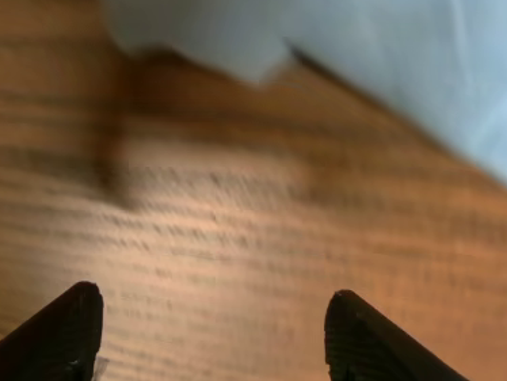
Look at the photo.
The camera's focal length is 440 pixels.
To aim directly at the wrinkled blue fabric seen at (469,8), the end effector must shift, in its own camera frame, up.
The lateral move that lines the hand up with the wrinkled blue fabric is 5.6 cm to the right.
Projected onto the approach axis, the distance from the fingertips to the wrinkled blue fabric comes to 2.8 cm.
